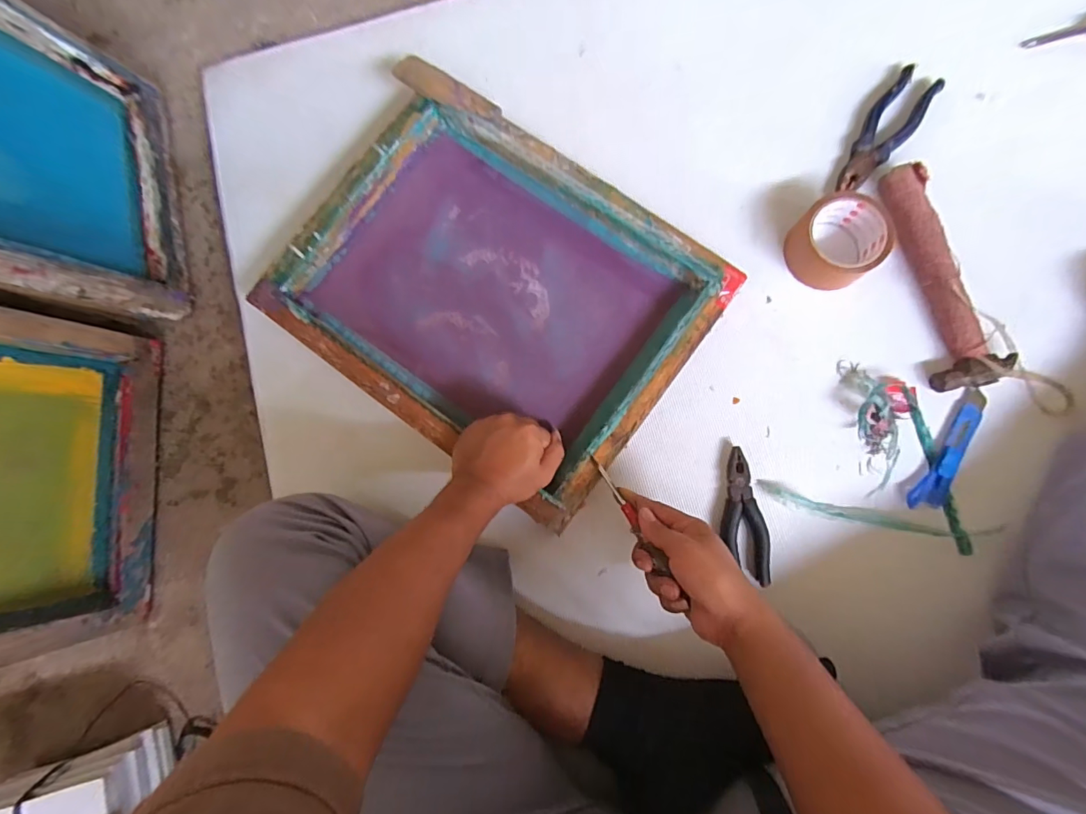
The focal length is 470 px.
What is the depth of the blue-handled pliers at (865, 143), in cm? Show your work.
Opposite edges: (939, 78), (854, 190)
Real size across the line of sight ≈ 17.2 cm
Size in the image = √((939 − 854)² + (190 − 78)²) = 141 px
Depth = focal length × real size / size in the image = 470 × 17.2 / 141 = 57.3 cm
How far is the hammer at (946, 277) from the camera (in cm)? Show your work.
Opposite edges: (918, 162), (977, 387)
Real size across the line of sight ≈ 26.5 cm
Size in the image = √((977 − 918)² + (387 − 162)²) = 233 px
Depth = focal length × real size / size in the image = 470 × 26.5 / 233 = 53.5 cm
